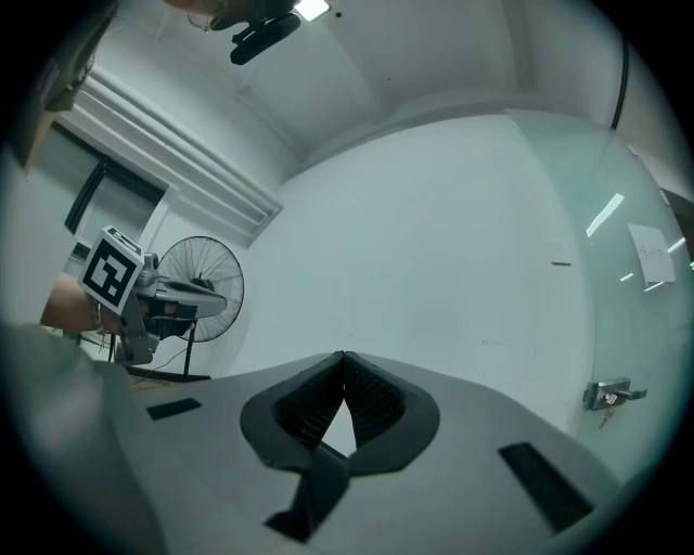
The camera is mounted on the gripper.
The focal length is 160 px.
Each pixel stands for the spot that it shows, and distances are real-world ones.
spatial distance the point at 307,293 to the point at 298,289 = 81 mm
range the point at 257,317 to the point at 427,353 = 1100 mm
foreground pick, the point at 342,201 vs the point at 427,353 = The point at 427,353
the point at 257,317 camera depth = 1090 mm
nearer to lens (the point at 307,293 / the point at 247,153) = The point at 307,293
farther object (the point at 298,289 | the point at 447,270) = The point at 298,289
